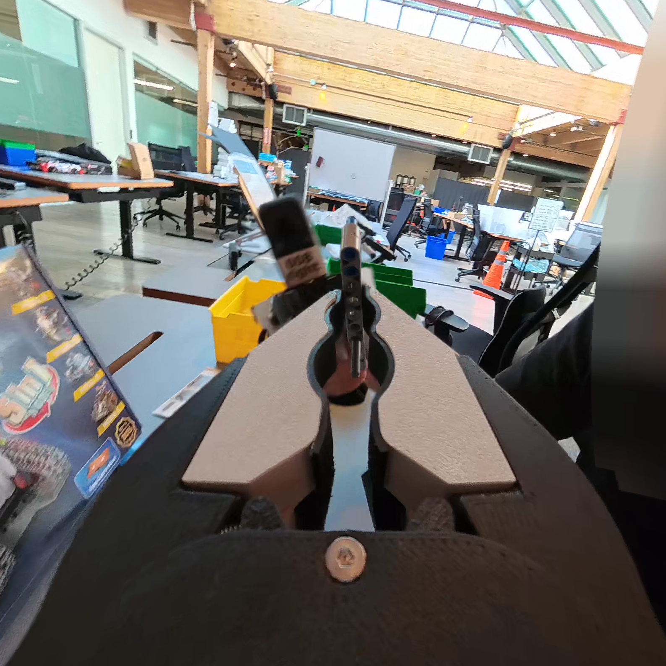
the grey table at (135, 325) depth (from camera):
0.69 metres
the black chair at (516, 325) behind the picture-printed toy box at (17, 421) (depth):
0.83 metres
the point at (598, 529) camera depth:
0.05 metres
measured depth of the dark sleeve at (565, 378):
0.36 metres
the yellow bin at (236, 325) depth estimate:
0.57 metres
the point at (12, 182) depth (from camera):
1.84 metres
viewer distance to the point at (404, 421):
0.08 metres
